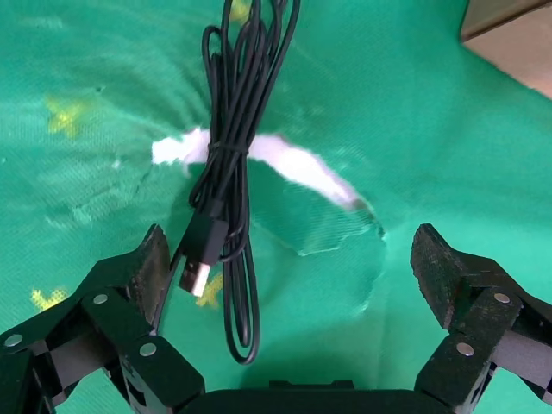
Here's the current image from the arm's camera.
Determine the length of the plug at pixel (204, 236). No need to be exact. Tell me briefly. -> Probably 29 millimetres.
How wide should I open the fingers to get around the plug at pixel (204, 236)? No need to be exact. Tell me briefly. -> Around 15 millimetres, I'd say.
